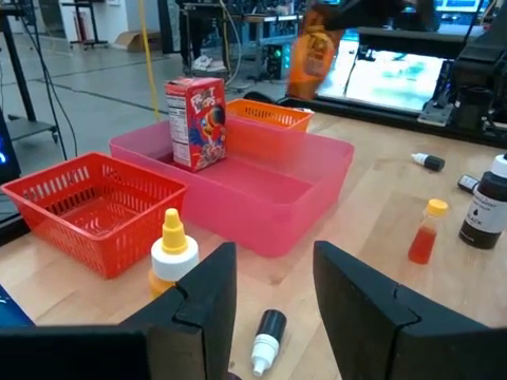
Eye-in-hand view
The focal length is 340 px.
Prompt: Tell me the along-axis distance from the gripper's tips to the dark bottle at (498,190). I need it in cm. Round it.
Response: Roughly 21 centimetres.

Prompt: Lateral shift needed to align the end effector with the yellow-capped bottle at (176,247), in cm? Round it.
Response: Left by 5 centimetres.

Prompt: Which direction, left or right, aligns the end effector with the dark bottle at (498,190)?
Response: Right.

Prompt: side-to-side offset of the red basket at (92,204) from fingertips
I need it in cm. Round it.
Response: Left by 19 centimetres.

Prompt: The red basket — how far ahead of the fingertips along the approach axis, in cm? Round it.
Response: Roughly 28 centimetres.

